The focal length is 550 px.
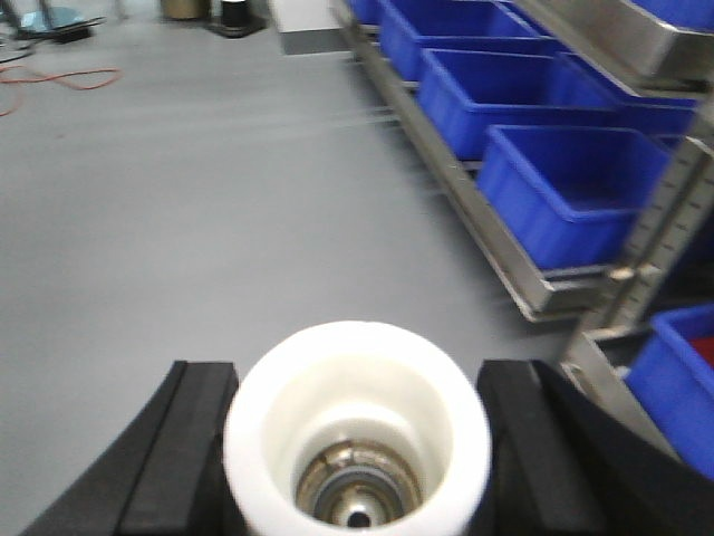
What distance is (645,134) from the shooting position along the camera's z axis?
1.420 metres

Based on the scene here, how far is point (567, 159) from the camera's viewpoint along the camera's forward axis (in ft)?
4.825

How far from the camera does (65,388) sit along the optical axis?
1344 mm

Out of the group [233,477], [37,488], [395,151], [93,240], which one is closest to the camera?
[233,477]

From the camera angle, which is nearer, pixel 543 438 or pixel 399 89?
pixel 543 438

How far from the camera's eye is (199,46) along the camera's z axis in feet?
8.746

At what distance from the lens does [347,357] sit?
124 mm

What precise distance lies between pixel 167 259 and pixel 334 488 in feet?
5.375

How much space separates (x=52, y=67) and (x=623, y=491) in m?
2.894

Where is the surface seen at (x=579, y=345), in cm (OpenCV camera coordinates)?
(45.9, 19.6, 114.5)

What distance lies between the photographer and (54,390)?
134.0 cm

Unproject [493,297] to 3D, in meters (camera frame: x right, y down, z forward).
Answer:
(0.395, 0.136, 1.594)

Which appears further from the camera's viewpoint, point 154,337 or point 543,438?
point 154,337

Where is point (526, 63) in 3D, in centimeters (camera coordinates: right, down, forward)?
(52.5, -58.1, 172.4)

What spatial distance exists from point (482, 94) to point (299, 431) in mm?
1781

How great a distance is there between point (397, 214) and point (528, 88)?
1.902 ft

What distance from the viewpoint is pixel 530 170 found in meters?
1.227

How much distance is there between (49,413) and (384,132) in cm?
148.2

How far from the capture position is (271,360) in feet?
0.401

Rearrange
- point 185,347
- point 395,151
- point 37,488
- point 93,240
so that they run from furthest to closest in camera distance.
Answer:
1. point 395,151
2. point 93,240
3. point 185,347
4. point 37,488

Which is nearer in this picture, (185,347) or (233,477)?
(233,477)

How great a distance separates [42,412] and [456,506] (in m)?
1.436

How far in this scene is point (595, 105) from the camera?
160.3 centimetres
